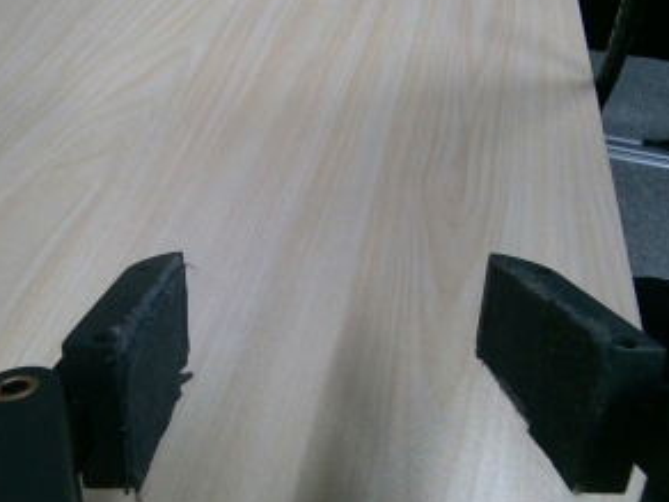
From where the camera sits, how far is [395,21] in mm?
332

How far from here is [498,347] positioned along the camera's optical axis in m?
0.105

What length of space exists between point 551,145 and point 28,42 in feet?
1.006

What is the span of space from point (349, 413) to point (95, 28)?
0.287 metres

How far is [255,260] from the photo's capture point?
197mm

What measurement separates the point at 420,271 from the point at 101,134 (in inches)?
6.62

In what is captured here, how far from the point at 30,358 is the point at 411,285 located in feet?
0.459

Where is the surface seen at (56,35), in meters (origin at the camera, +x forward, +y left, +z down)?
(0.297, 0.174, -0.135)

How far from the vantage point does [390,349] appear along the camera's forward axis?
17.7cm

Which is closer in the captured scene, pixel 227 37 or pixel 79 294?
pixel 79 294

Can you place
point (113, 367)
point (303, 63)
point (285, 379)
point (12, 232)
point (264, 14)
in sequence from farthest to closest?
point (264, 14), point (303, 63), point (12, 232), point (285, 379), point (113, 367)

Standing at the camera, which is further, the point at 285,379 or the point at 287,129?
the point at 287,129

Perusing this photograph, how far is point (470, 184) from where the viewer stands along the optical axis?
0.235 m

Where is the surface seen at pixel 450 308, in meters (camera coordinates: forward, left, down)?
(0.190, -0.043, 0.022)

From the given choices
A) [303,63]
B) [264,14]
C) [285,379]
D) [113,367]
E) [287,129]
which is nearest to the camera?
[113,367]

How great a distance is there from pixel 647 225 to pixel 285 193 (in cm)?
125.6

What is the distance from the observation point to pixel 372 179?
23.3 centimetres

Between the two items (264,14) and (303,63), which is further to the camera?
(264,14)

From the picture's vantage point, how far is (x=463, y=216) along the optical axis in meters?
0.222

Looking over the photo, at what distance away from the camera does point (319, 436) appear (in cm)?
15.5

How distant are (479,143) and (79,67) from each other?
22.7 cm

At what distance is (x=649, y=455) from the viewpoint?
0.241ft

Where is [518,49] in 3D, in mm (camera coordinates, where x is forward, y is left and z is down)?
(320, -114, -125)
